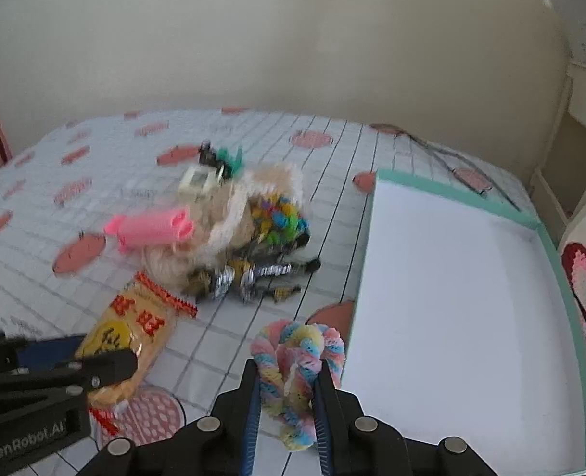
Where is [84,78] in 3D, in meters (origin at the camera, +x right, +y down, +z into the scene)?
(-0.477, -0.409, 0.505)

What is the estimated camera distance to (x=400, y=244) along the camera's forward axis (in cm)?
26.0

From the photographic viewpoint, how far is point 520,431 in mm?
129

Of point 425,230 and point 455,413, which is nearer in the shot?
point 455,413

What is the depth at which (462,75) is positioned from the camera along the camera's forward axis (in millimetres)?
405

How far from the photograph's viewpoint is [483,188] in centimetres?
35.8

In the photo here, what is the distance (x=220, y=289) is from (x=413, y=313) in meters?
0.144

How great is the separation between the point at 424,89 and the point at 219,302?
0.486 m

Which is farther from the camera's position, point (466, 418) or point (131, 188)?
point (131, 188)

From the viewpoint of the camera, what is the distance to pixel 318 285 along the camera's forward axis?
0.225 m

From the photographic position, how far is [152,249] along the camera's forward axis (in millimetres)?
213

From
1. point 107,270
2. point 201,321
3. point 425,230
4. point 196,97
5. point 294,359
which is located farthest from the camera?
point 196,97

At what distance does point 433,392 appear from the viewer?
0.521 feet

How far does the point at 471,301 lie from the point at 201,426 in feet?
0.751

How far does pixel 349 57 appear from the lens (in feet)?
1.442

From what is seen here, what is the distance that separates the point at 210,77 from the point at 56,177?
33.8cm

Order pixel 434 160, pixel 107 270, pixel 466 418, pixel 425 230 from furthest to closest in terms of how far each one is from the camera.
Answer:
pixel 434 160
pixel 425 230
pixel 107 270
pixel 466 418

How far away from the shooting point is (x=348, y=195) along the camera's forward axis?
31.9 centimetres

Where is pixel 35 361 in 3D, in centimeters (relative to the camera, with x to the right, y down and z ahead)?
(-13.9, 5.9, 10.4)

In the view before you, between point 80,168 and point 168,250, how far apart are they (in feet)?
1.224

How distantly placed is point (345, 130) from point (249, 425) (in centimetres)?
46.8

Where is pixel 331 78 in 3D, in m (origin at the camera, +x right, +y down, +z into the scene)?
(0.068, -0.284, 0.470)

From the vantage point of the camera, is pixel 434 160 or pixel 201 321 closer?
pixel 201 321
